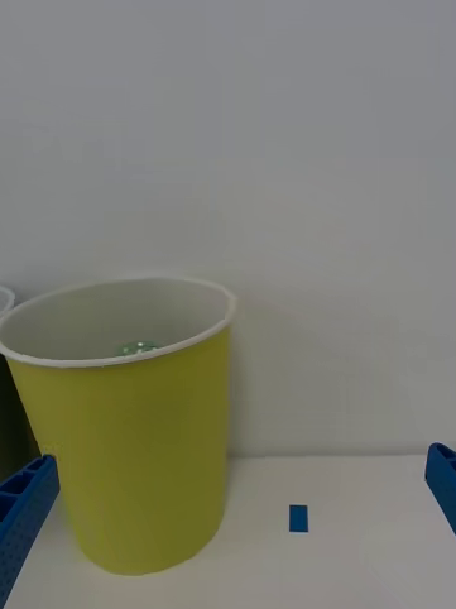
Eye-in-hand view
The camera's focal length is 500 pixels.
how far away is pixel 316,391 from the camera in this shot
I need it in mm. 565
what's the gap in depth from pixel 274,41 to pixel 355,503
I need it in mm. 67
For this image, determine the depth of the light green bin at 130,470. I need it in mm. 393
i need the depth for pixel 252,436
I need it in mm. 592
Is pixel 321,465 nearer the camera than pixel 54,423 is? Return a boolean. False
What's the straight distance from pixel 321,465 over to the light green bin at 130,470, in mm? 266
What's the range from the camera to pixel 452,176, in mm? 474
